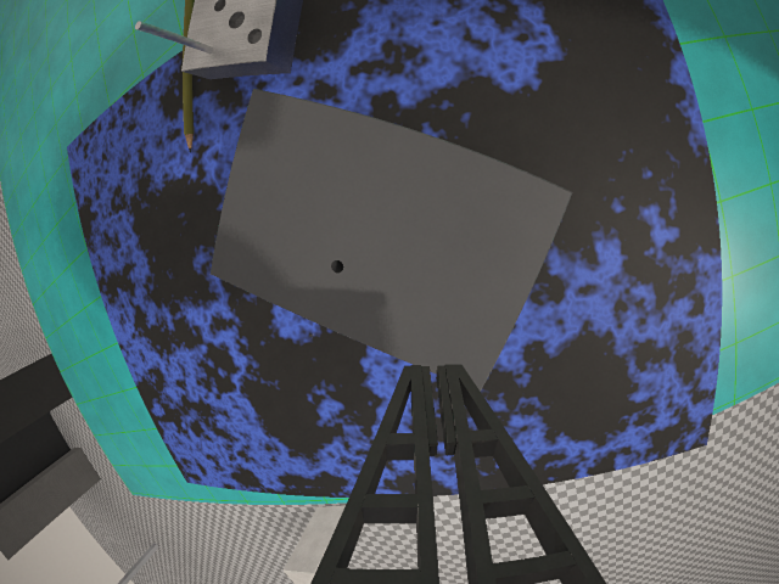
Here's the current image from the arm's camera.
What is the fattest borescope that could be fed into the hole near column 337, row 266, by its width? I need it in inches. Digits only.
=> 0.2
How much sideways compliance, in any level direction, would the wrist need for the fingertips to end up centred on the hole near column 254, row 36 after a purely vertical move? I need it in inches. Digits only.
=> 6.8
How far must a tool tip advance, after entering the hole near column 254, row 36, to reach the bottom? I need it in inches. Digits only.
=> 0.2
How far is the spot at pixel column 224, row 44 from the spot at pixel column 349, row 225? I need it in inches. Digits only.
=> 5.7
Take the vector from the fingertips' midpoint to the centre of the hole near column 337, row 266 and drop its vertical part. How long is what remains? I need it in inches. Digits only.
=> 1.8
